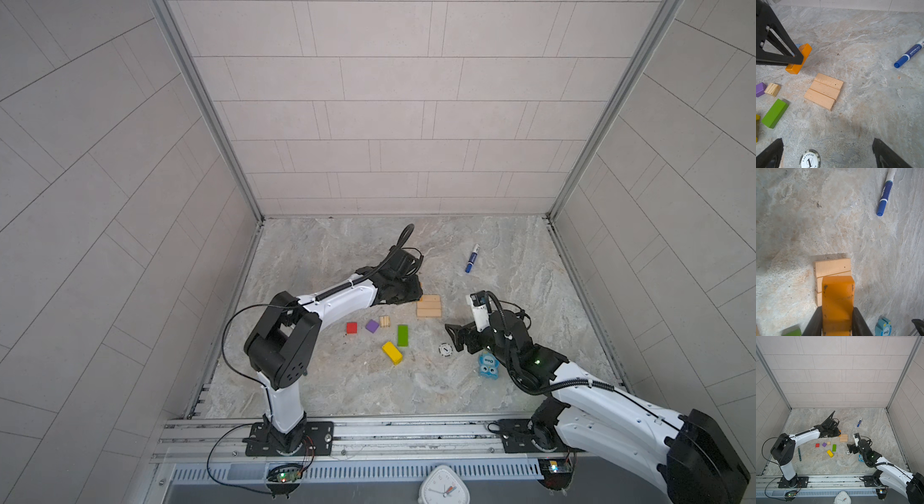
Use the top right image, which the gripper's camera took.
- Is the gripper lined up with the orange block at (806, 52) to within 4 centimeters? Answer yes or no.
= No
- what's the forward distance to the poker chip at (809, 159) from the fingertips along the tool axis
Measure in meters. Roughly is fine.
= 0.04
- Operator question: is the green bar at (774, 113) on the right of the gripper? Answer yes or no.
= No
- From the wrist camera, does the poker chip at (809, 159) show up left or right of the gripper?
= left
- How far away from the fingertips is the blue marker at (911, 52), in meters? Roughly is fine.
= 0.30
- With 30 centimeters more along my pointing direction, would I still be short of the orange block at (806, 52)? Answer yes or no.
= No
